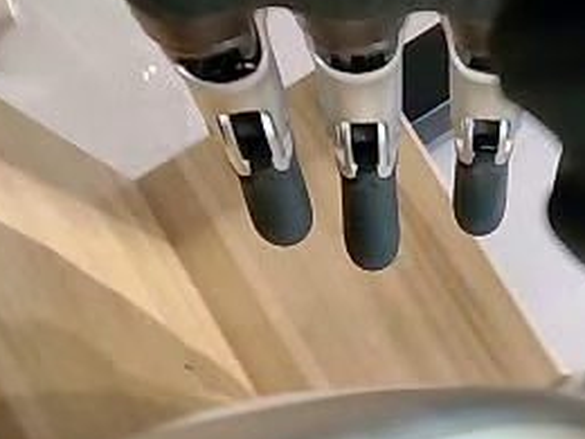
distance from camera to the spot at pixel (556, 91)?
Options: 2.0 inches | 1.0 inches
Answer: 2.0 inches
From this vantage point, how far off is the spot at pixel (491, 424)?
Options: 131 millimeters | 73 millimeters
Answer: 73 millimeters
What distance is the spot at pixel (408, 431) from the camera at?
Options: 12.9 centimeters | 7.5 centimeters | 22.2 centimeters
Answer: 7.5 centimeters
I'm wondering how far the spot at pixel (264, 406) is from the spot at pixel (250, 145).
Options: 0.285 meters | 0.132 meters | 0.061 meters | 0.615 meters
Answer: 0.061 meters
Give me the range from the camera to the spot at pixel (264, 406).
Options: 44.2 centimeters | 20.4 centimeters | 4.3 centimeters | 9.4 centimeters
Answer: 9.4 centimeters
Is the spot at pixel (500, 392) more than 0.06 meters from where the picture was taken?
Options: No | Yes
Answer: Yes
